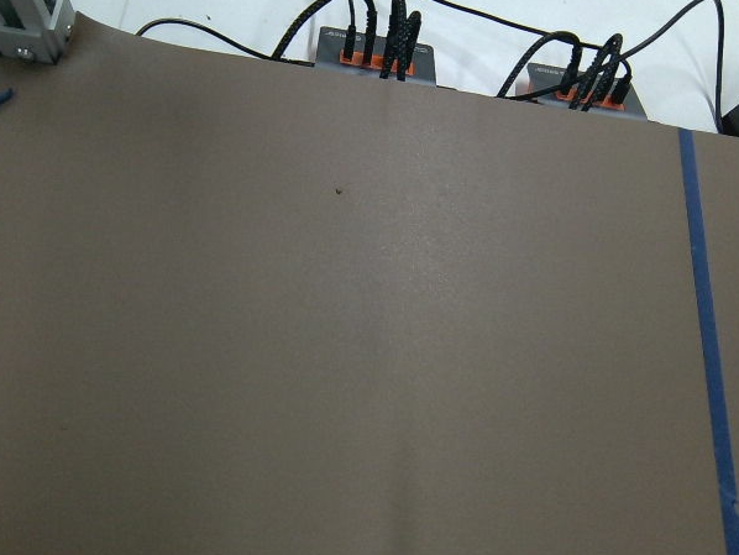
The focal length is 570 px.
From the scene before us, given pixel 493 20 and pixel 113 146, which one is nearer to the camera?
pixel 113 146

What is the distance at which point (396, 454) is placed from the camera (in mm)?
271

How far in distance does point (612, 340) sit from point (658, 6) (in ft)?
1.34

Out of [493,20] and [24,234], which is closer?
[24,234]

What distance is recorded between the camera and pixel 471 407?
28.6 cm

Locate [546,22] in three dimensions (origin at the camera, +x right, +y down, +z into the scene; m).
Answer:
(0.162, -0.232, 0.524)

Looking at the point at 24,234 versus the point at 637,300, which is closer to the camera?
the point at 24,234

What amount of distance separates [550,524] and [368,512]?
0.289 feet

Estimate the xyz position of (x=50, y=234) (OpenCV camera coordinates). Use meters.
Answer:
(-0.158, -0.021, 0.280)

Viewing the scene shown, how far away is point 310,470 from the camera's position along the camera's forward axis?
0.858ft

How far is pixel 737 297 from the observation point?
33.4 centimetres

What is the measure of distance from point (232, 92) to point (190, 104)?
2.5 cm

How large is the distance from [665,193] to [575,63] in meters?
0.15

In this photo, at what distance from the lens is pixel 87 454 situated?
24.8 centimetres

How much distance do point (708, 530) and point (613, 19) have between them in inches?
17.78

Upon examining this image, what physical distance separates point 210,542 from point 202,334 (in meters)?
0.09

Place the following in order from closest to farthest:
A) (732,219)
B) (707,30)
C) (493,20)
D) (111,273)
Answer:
1. (111,273)
2. (732,219)
3. (493,20)
4. (707,30)

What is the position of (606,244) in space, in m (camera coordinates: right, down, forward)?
(0.136, -0.019, 0.332)

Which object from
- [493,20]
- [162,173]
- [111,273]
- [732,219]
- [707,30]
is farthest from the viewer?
[707,30]

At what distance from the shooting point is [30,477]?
0.24m

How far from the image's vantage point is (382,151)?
32.7 cm

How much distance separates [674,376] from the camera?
0.31m

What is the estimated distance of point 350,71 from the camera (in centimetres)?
43.1
